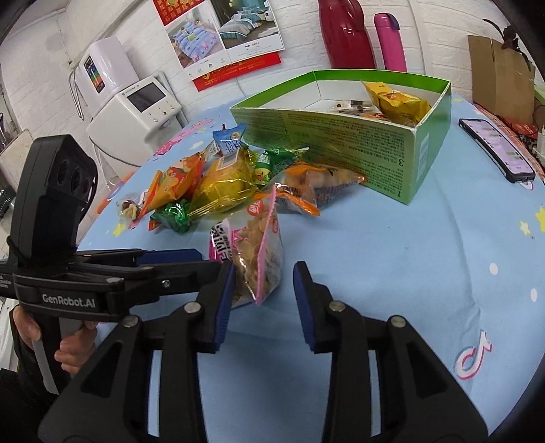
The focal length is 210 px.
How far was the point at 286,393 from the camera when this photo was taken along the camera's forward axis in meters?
0.09

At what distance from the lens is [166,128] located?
753 millimetres

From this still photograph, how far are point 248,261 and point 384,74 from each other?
34.3 centimetres

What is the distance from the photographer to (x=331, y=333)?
0.221ft

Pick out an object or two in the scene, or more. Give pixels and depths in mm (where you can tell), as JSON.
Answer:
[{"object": "pink snack packet", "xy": [252, 252], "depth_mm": 119}, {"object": "cardboard box", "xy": [501, 75]}, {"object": "red thermos", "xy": [344, 34]}, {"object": "phone", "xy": [494, 150]}, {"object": "white appliance", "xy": [136, 109], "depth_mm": 599}, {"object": "yellow packet", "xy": [221, 177], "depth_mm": 196}]

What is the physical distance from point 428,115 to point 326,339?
16.7 centimetres

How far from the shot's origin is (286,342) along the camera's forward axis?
0.11 m

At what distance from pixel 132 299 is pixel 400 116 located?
293 mm

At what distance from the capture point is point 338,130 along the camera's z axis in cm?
16.2

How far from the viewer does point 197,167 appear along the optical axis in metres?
0.22

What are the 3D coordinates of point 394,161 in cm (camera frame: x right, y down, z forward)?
(10.0, -4.0, 13.4)

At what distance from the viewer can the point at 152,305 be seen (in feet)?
0.56

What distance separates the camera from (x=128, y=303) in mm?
76

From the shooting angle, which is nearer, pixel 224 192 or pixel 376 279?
pixel 376 279

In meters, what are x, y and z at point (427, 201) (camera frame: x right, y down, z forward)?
(0.143, -0.011, 0.140)

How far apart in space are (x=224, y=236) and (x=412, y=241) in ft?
0.44

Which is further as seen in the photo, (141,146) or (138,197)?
(141,146)

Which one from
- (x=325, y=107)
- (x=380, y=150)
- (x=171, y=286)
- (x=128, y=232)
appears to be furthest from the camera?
(x=325, y=107)
